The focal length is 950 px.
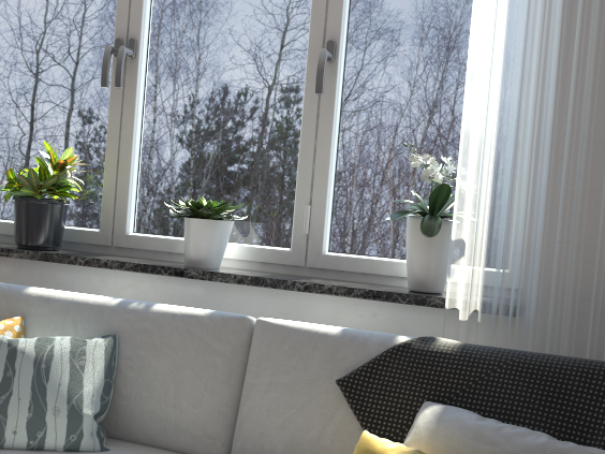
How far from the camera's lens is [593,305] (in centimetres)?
253

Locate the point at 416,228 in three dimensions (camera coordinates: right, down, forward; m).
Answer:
(0.34, 0.00, 2.83)

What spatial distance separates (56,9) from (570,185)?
2.08 meters

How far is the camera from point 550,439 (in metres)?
2.09

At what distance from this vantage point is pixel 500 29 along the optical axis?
2645mm

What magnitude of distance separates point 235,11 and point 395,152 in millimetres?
769

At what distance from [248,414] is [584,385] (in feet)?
2.87

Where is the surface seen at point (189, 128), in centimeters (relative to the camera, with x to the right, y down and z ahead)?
(-40, -35, 337)

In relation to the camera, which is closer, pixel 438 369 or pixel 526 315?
pixel 438 369

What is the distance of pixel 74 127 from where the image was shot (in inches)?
140

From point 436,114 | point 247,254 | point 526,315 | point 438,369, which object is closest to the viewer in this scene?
point 438,369

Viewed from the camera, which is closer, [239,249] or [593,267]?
[593,267]

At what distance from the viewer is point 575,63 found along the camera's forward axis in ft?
8.37

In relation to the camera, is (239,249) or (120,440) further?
(239,249)

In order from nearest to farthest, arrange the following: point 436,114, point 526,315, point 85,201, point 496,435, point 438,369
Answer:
point 496,435, point 438,369, point 526,315, point 436,114, point 85,201

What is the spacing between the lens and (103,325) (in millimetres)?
2765

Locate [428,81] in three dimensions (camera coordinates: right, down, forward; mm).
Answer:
(401, -464, 3043)

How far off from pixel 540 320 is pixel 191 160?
140 cm

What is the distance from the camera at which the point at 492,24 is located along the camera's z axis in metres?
2.62

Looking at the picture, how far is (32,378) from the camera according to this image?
2.53 meters

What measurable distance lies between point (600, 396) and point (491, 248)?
54 cm

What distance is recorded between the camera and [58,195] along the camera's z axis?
337cm

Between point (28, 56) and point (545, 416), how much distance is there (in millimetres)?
2406
